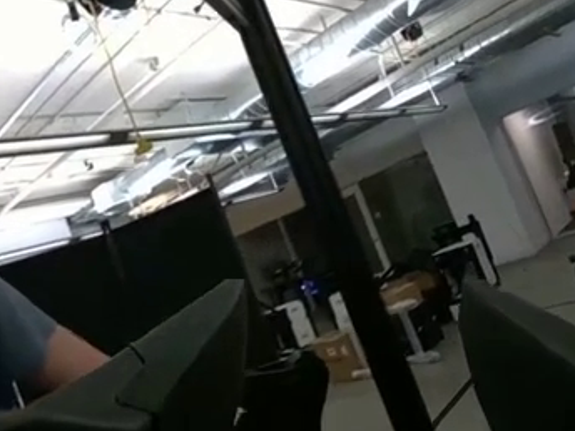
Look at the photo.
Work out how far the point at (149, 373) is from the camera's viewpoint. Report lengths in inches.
~2.6 inches.
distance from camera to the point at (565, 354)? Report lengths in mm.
~70 millimetres.
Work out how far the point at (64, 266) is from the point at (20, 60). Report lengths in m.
~1.713 metres.
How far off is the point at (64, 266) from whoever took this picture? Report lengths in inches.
~86.5 inches.
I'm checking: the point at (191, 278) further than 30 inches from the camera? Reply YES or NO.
YES.
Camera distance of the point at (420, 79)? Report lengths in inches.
~203.9 inches.
